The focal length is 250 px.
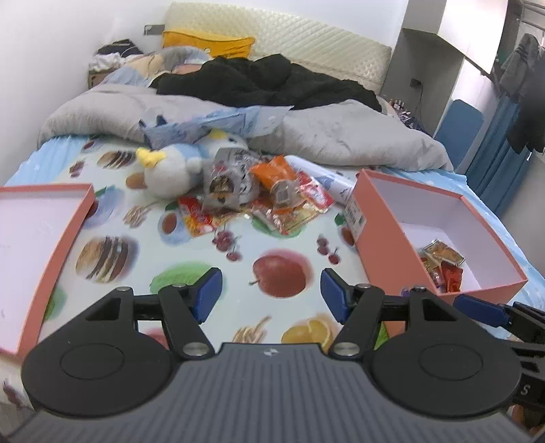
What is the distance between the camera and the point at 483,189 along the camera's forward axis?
1.879 metres

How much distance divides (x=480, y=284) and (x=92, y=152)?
1.032 m

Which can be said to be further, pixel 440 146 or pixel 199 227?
pixel 440 146

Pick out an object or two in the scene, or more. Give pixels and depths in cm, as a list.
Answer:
- fruit-print sheet (204,258): 38.5 cm
- plush bird (167,170): 41.4 cm

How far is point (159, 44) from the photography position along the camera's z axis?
1.529 metres

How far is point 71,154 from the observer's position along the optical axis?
516 millimetres

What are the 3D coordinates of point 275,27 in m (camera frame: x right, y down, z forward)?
(0.016, -1.385, 1.526)

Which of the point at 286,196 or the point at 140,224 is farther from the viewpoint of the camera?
the point at 286,196

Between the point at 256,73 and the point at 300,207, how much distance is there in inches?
22.63

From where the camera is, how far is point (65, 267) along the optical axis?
0.291 m

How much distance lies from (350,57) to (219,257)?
199.6 centimetres

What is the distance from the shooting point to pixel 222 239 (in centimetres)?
42.8

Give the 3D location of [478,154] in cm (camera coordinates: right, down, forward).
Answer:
(209.7, -60.7, 192.6)

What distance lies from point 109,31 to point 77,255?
6.475 ft

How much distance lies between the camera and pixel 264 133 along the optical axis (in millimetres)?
617

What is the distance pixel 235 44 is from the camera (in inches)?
58.27

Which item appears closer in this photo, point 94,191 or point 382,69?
point 94,191

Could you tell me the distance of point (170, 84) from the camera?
76.3 cm
